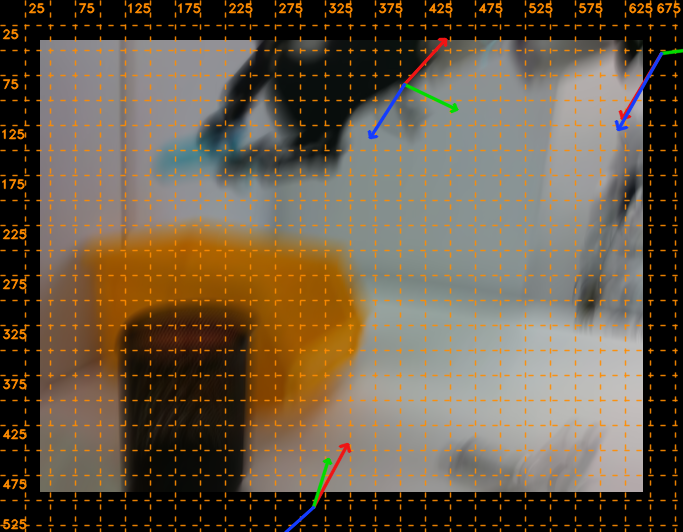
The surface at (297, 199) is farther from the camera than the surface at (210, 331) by 521 millimetres.
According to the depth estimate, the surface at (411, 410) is 500 millimetres from the camera.
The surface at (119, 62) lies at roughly 518 millimetres from the camera.
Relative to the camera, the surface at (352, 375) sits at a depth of 563 millimetres.
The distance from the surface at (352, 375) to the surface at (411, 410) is 82 millimetres.
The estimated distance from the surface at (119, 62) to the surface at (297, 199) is 436 millimetres.
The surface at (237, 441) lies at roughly 370 millimetres from the camera.
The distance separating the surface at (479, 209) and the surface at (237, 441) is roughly 579 millimetres.
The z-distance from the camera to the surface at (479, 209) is 840 millimetres.
